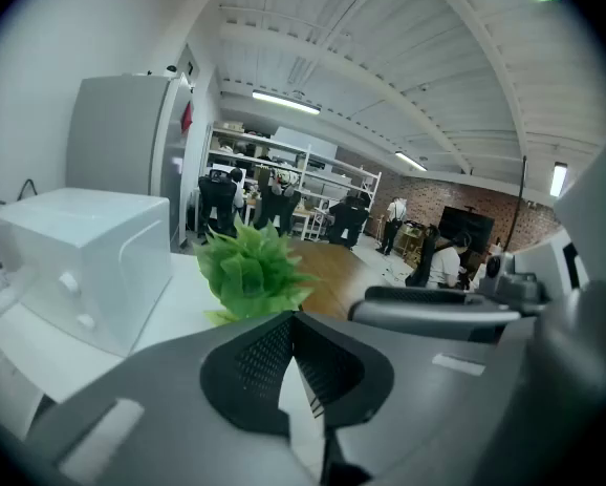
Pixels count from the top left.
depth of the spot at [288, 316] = 100 mm
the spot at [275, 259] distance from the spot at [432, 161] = 5470 mm
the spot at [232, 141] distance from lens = 2771 mm
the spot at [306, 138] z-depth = 3804 mm
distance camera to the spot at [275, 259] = 193 mm
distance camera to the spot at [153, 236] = 270 mm
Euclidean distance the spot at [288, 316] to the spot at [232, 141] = 3748 mm
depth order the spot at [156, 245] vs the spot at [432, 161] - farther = the spot at [432, 161]
